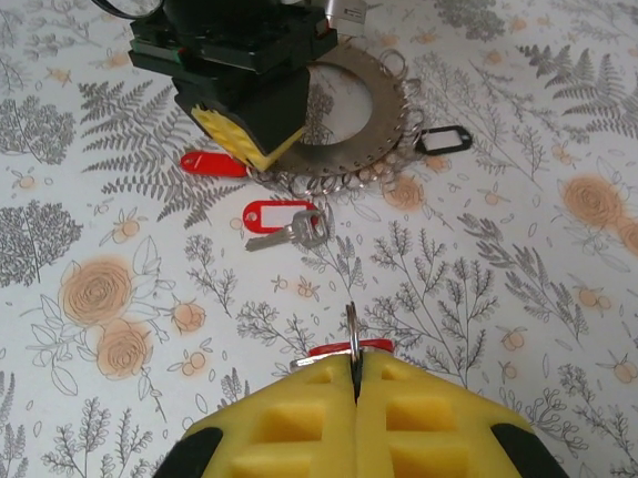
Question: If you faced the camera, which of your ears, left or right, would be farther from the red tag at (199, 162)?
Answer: left

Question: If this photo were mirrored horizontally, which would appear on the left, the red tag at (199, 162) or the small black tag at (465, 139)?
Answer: the small black tag

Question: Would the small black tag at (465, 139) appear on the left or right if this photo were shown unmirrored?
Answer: right

